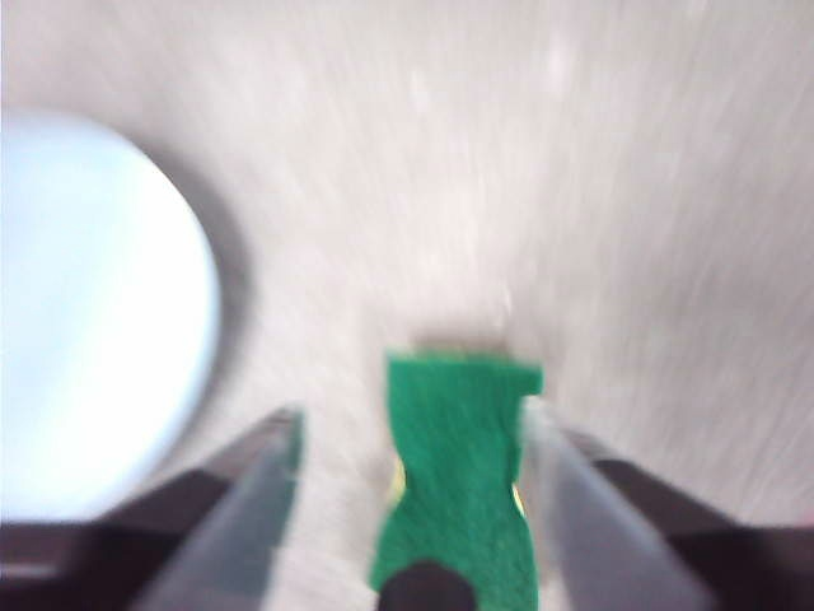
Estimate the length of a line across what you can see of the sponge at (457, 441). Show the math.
Real size: about 8.2 cm
Opposite edges: (454, 571), (460, 356)
Size in pixels = sqrt((460 - 454)^2 + (571 - 356)^2) = 215 px
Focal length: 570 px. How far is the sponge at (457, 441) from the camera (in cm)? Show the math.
Distance = focal length * real size / size in pixels = 570 * 8.2 / 215 = 21.7 cm
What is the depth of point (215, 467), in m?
0.095
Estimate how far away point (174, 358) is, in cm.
27.8
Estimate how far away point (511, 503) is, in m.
0.227
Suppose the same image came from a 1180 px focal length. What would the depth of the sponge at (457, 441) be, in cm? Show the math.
Distance = focal length * real size / size in pixels = 1180 * 8.2 / 215 = 45.0 cm
